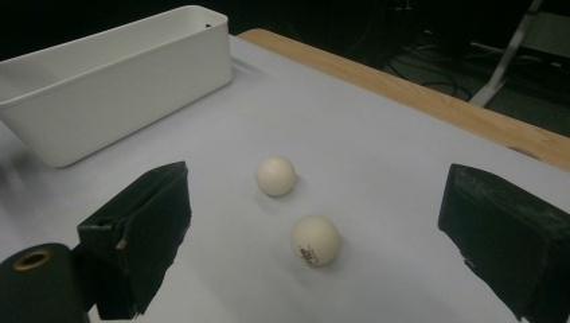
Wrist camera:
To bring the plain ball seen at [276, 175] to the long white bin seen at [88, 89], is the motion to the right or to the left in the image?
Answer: Left.
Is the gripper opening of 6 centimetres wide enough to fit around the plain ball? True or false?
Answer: True.
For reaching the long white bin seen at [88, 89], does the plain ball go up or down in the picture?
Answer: Up.
